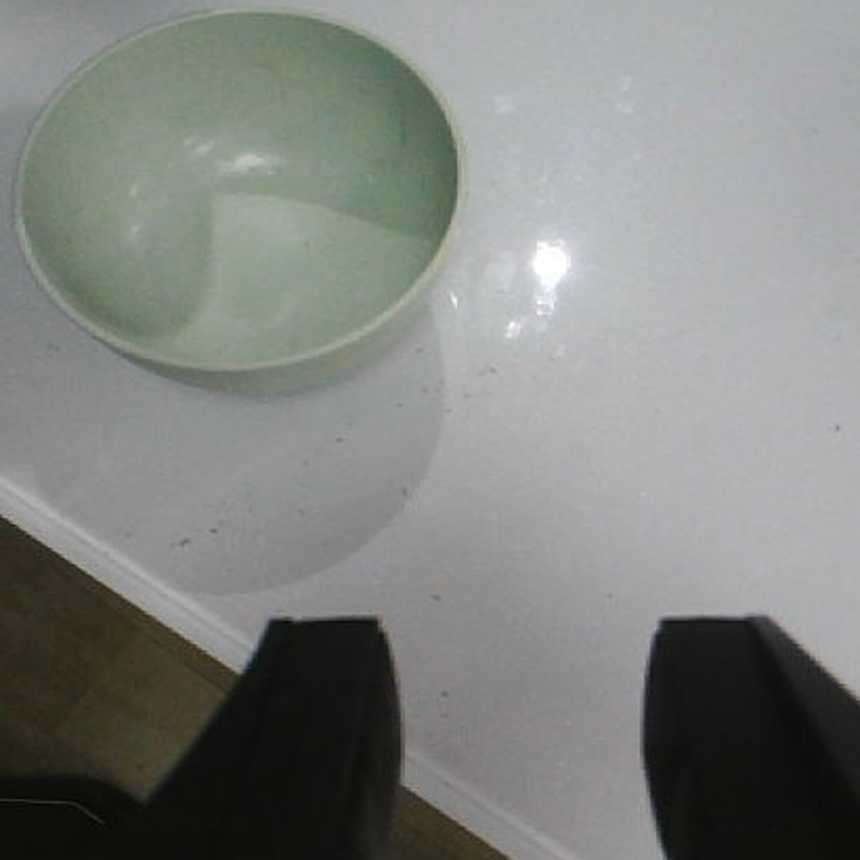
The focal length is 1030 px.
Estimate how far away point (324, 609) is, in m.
0.316
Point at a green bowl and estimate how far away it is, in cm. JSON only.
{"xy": [242, 191], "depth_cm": 36.4}
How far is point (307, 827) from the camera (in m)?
0.083
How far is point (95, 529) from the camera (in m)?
0.322
